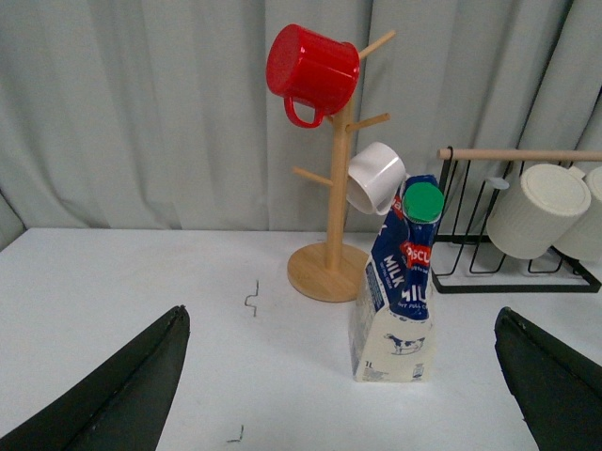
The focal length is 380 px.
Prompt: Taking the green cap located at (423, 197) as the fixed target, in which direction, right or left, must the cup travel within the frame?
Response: right

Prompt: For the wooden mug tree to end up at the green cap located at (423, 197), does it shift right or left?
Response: right

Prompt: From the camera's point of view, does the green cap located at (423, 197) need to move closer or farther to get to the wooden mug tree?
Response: farther

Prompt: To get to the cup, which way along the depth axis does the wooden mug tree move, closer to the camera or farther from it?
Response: closer

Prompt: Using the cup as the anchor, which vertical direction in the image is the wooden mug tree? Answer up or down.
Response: down

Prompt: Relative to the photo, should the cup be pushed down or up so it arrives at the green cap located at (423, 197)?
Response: down

